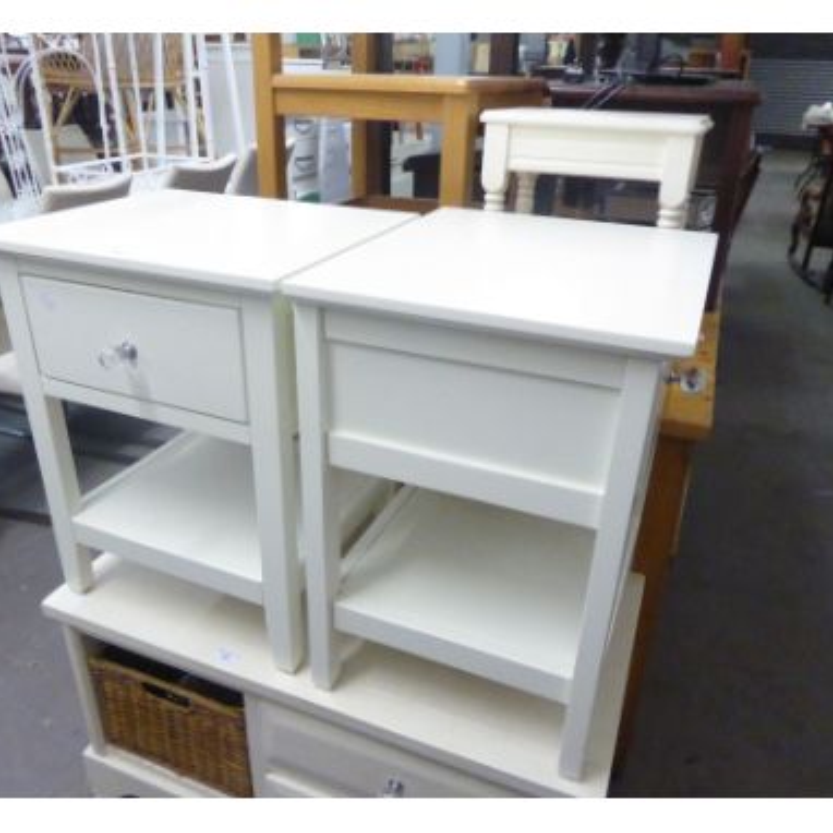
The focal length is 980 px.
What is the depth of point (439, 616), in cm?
123.1
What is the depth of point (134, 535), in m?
1.373
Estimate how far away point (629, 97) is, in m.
1.844
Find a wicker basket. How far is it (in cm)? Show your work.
Position in the image: (173, 720)
Endpoints: (90, 664), (249, 770)
Apparent size = √((249 − 90)² + (770 − 664)²) = 191 px
Real size ≈ 29.0 cm
Distance from the camera = focal length × real size / apparent size = 980 × 29.0 / 191 = 148.8 cm
